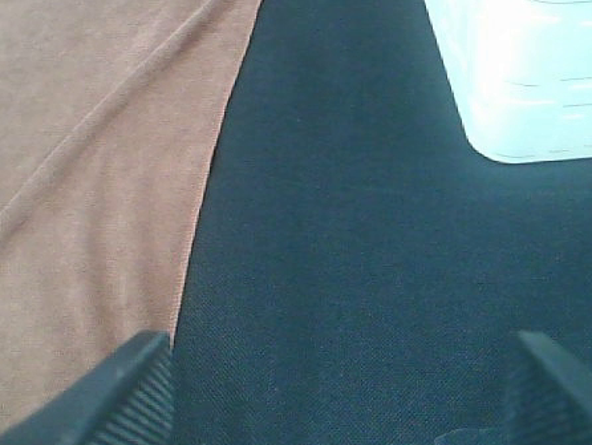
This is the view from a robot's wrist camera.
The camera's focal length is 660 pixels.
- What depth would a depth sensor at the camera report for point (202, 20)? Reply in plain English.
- The depth at point (202, 20) is 61.5 centimetres.
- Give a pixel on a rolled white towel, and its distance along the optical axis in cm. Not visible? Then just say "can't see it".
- can't see it
